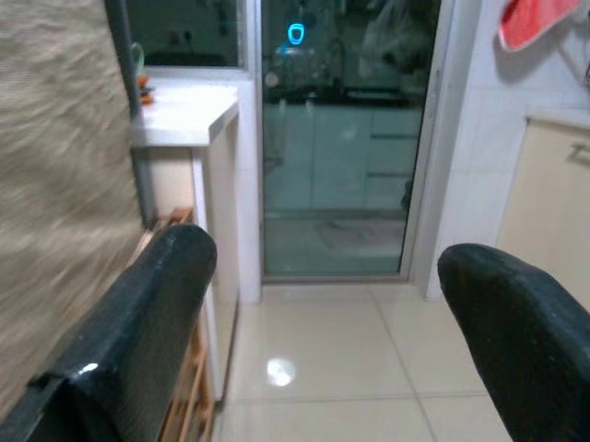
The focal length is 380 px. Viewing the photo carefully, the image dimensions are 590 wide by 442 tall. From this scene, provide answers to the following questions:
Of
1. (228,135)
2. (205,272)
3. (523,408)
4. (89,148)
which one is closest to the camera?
(523,408)

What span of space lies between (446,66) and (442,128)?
0.19 metres

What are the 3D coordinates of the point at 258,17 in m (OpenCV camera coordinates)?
(-0.113, -0.591, 1.043)

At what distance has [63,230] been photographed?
14.07 inches

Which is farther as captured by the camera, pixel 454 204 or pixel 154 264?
pixel 454 204

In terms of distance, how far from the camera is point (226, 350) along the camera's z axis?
95.7 centimetres

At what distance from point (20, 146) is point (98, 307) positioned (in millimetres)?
320

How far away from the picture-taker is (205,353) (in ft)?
2.74

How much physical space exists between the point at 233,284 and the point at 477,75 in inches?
37.55

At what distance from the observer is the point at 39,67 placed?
0.34m

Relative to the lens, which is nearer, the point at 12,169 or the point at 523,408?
the point at 523,408

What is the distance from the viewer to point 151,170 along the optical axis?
69.2 cm

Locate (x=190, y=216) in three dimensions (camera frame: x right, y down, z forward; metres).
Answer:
(-0.208, -0.020, 0.721)

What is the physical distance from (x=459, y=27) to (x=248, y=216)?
0.86m

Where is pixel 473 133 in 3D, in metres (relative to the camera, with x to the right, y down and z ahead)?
(0.542, -0.295, 1.158)

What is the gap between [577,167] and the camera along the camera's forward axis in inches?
39.83

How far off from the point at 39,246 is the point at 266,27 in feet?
3.46

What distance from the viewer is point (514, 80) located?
1118 millimetres

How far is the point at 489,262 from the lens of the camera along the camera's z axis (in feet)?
0.28

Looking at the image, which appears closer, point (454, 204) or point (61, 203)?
point (61, 203)

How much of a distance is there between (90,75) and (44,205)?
180 millimetres

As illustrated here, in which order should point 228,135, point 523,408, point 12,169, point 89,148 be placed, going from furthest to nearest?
1. point 228,135
2. point 89,148
3. point 12,169
4. point 523,408

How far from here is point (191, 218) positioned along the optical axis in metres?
0.73
